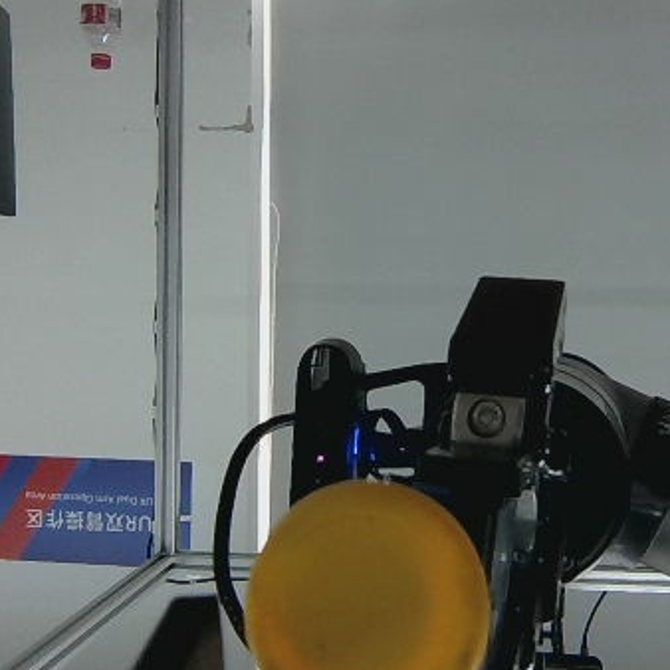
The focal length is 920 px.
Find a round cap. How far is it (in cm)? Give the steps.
Position in the image: (369, 605)
Edge pixels: (246, 611), (488, 611)
Size in the image = 488 - 246 = 242 px
Real size ≈ 4.8 cm
Distance = focal length × real size / size in the image = 920 × 4.8 / 242 = 18.2 cm
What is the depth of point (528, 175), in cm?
255.4
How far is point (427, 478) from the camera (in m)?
0.25
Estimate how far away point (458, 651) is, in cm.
17.6
